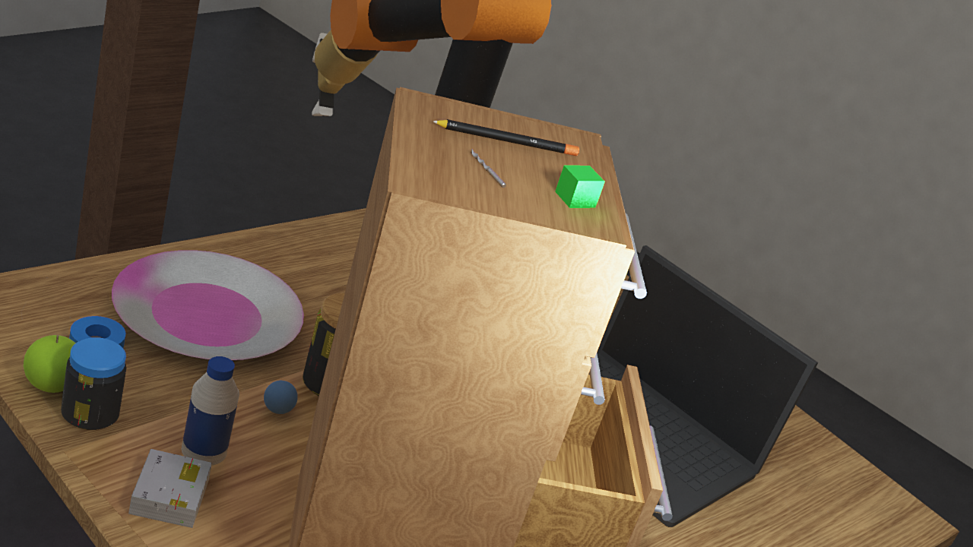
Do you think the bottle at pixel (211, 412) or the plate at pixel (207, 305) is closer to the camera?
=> The bottle
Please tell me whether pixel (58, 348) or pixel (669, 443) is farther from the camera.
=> Pixel (669, 443)
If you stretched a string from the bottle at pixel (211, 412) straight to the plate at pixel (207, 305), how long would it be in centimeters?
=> About 34 cm
